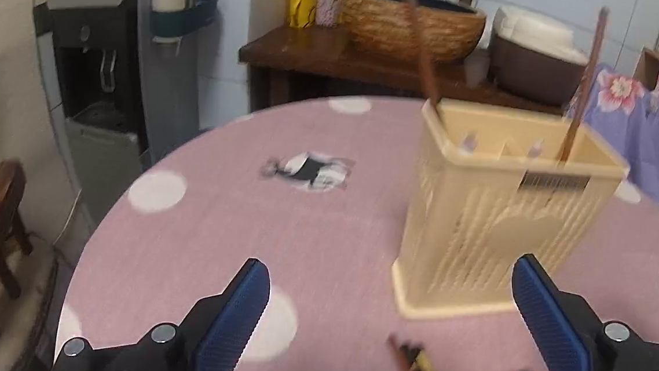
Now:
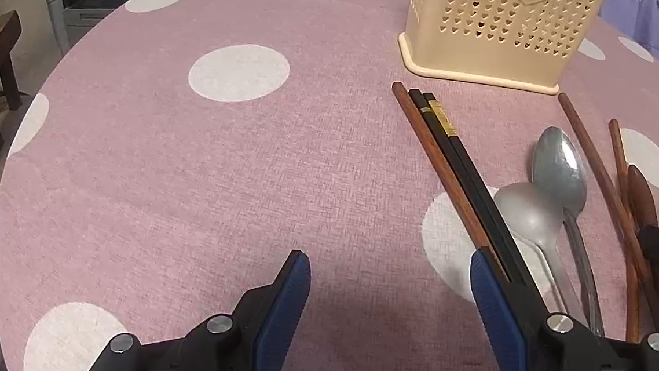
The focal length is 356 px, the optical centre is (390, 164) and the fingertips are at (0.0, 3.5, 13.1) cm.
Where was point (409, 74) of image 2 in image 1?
[402, 319]
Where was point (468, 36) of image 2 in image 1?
[456, 284]
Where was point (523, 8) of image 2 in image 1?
[506, 261]
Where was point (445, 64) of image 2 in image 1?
[434, 305]
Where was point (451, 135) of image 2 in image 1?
out of view
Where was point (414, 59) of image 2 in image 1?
[407, 300]
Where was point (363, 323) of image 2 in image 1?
out of view
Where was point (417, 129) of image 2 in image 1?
out of view
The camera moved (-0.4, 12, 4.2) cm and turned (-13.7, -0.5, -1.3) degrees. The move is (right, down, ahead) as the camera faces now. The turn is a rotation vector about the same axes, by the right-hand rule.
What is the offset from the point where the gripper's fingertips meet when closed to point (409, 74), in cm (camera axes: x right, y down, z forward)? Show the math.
In image 1: (402, 319)
Lens distortion: too large to triangulate
Depth by eye ≈ 24.7 cm
Right of the camera ≈ 1.3 cm
Down from the camera ≈ -6.4 cm
Offset = (right, down, depth) − fingertips = (1.3, -6.4, 24.7) − (0.0, 3.5, 13.1) = (1.3, -9.9, 11.6) cm
Between the fingers? no
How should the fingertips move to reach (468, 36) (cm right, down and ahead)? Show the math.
In image 1: (456, 284)
Lens distortion: too large to triangulate
Depth by eye ≈ 22.9 cm
Right of the camera ≈ 5.4 cm
Down from the camera ≈ -8.8 cm
Offset = (right, down, depth) − fingertips = (5.4, -8.8, 22.9) − (0.0, 3.5, 13.1) = (5.4, -12.3, 9.8) cm
Between the fingers? no
